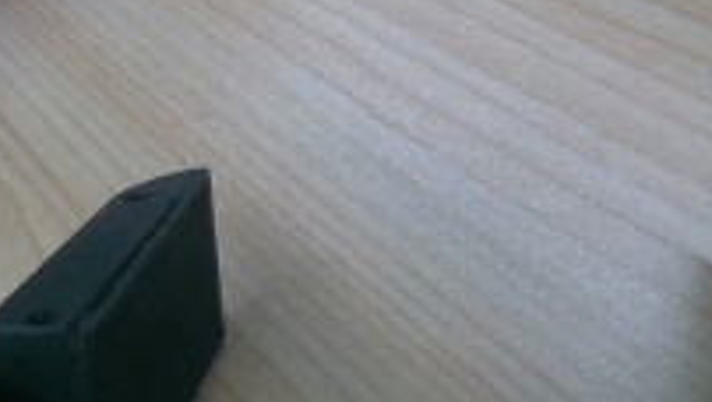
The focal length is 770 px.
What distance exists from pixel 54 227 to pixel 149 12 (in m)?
0.041

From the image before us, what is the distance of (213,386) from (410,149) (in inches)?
1.74

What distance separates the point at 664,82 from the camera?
12.0 cm

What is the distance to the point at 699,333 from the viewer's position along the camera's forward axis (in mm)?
101

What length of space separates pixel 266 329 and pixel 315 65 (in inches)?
1.77

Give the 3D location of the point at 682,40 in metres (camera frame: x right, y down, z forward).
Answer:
(0.055, -0.027, 0.123)

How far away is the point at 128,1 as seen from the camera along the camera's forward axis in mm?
136

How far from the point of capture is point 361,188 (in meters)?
0.116

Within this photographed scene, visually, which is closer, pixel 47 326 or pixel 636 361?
pixel 47 326

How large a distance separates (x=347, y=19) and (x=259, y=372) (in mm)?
61

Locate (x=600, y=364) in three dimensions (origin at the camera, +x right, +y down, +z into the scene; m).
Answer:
(0.032, 0.022, 0.100)

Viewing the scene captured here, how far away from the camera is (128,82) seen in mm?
128

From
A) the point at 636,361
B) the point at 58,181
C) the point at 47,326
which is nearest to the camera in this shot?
the point at 47,326

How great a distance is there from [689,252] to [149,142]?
0.272 ft

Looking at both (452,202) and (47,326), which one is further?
(452,202)

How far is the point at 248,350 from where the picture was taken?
4.15 inches

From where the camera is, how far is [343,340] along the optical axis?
0.105m

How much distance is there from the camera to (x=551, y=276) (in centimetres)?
10.7

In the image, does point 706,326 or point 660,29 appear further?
point 660,29

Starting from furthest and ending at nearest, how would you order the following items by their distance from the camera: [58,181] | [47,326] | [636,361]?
[58,181] → [636,361] → [47,326]

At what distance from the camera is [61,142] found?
12.4 cm

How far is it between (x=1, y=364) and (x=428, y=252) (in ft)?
0.197

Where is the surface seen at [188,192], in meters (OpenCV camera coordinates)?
(-0.018, -0.001, 0.085)
